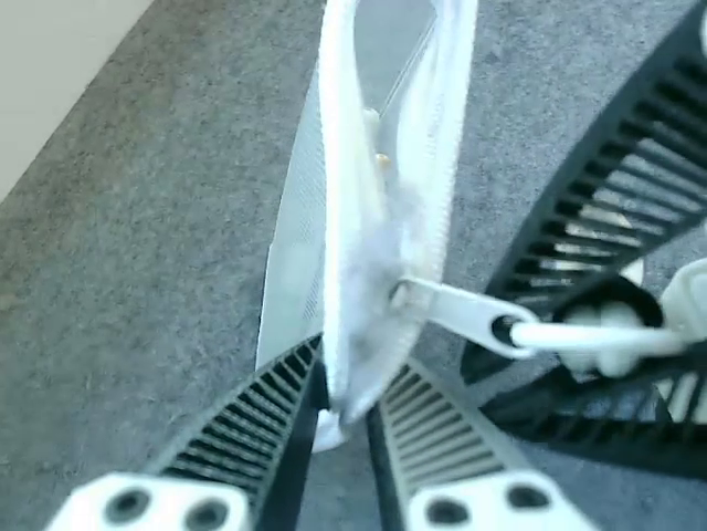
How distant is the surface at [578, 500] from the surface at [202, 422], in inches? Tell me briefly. From the surface at [202, 422] to the surface at [578, 500] it is 7.8 in.
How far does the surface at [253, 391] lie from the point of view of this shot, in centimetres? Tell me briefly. The range from the camera to the surface at [253, 391] is 10.1 cm.
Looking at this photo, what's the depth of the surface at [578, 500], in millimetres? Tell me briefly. The estimated depth of the surface at [578, 500] from the camera is 221 mm.
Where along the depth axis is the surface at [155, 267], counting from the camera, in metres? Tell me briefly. The distance from the camera to the surface at [155, 267] is 0.357 m.
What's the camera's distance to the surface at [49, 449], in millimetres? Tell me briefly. From where the picture was taken, the surface at [49, 449] is about 318 mm away.
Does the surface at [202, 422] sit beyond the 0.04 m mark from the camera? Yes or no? Yes
